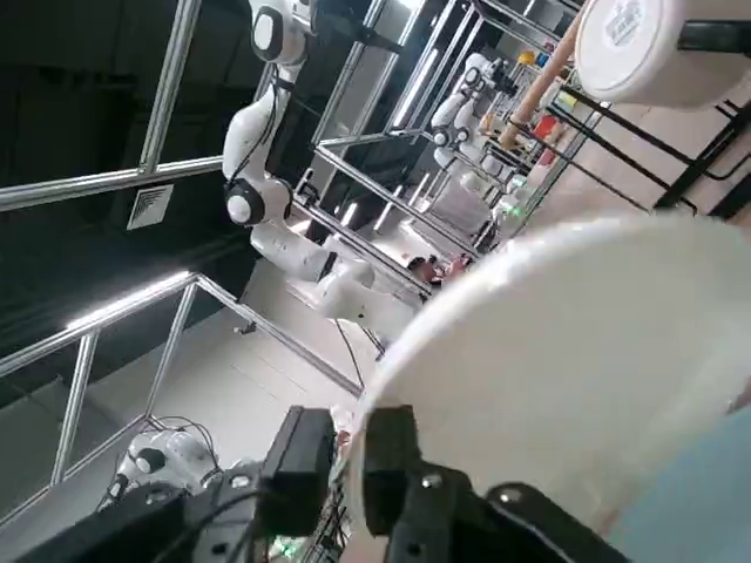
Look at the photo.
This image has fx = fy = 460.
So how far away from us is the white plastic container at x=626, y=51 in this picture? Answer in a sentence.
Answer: The camera sees the white plastic container at x=626, y=51 at a depth of 29.5 cm.
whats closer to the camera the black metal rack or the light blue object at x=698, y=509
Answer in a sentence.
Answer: In the comparison between the black metal rack and the light blue object at x=698, y=509, the closer to the camera is the light blue object.
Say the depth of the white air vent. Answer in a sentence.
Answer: The white air vent appears at a camera distance of 413.1 cm.
